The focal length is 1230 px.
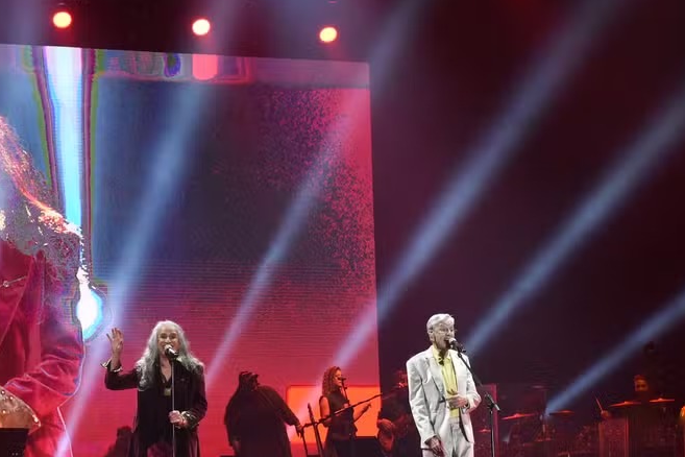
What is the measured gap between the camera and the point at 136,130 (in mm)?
11856

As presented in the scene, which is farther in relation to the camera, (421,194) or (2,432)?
(421,194)

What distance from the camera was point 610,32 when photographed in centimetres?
1211

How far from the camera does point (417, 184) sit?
12785mm

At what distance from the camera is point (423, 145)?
42.0ft

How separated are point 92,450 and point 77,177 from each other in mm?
2570

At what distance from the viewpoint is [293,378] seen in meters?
11.9

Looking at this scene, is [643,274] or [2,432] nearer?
[2,432]

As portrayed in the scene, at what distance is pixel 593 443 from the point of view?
11033 mm

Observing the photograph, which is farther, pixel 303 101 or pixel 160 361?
pixel 303 101

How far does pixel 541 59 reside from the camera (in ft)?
40.6

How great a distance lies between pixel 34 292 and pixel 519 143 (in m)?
5.06

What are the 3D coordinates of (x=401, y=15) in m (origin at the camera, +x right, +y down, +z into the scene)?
(0.60, -2.15, 12.46)

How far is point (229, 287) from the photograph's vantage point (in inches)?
467

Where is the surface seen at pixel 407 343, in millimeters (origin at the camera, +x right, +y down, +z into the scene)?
(653, 1167, 12481)

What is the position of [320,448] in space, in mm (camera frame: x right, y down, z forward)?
(-205, 2054, 11483)

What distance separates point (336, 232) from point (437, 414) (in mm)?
4133

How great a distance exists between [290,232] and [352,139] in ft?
3.76

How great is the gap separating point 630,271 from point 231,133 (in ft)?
13.7

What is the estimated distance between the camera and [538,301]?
12.6 meters

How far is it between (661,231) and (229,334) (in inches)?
170
